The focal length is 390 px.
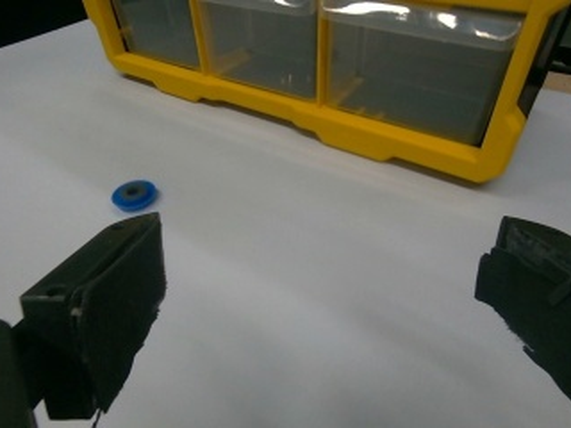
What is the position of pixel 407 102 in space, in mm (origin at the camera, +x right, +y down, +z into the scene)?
(83, -76, 262)

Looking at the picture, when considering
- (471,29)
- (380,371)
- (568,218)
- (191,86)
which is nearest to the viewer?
(380,371)

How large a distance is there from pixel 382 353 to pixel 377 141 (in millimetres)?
153

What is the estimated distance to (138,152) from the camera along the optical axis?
31.0 cm

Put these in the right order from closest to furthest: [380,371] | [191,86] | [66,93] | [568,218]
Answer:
[380,371]
[568,218]
[191,86]
[66,93]

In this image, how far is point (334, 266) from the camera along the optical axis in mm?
218

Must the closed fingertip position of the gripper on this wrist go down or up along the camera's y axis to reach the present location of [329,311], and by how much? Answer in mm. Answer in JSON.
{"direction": "down", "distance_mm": 43}

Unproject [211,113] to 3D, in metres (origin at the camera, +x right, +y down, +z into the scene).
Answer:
(-0.067, -0.092, 0.352)

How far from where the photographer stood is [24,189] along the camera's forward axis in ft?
0.92

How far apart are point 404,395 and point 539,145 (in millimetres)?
234

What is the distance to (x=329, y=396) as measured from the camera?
167mm

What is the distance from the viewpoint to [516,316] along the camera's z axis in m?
0.08

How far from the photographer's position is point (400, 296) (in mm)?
202

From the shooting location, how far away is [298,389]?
0.557ft

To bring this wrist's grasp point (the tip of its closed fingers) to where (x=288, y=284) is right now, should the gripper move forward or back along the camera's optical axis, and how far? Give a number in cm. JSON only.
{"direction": "forward", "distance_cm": 9.8}

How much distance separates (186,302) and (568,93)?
38.1 centimetres

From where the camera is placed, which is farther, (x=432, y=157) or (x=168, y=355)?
(x=432, y=157)

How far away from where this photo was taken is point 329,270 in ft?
0.71

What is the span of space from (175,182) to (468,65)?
204mm

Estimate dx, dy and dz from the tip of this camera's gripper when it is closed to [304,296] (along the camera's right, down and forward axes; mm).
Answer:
(1, 37, 92)

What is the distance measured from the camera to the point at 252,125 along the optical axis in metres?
0.33

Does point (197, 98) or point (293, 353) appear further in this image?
point (197, 98)

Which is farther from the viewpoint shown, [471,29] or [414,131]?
[414,131]

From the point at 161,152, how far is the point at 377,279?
0.20 meters

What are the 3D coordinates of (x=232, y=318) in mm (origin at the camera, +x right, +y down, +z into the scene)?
(-27, 53, 197)

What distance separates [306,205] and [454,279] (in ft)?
0.33

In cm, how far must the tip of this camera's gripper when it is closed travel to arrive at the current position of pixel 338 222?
13.4
